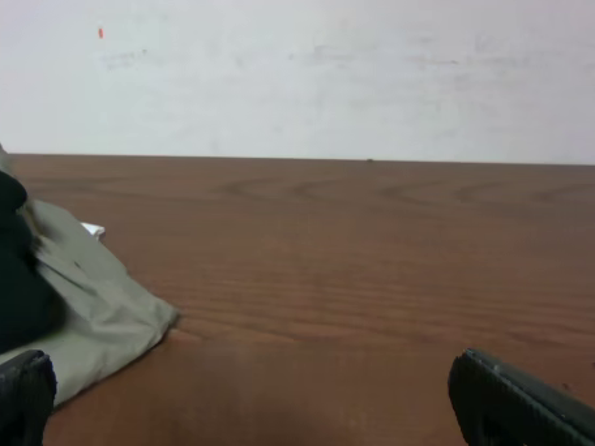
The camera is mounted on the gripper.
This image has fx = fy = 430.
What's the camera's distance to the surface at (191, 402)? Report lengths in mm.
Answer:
270
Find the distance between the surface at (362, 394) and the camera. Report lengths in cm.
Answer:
28.8
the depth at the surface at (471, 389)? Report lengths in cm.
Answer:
9.2
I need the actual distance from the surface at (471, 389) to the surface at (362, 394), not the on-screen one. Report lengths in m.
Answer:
0.211
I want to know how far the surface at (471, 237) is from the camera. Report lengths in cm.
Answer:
46.6
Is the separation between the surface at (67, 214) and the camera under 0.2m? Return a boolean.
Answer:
False
